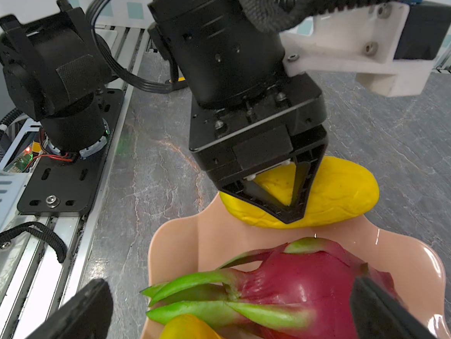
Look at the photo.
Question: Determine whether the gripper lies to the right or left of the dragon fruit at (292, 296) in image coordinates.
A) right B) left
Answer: B

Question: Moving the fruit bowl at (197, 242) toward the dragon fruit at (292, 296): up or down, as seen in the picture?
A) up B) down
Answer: B

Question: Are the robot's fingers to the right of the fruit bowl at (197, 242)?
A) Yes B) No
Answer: A

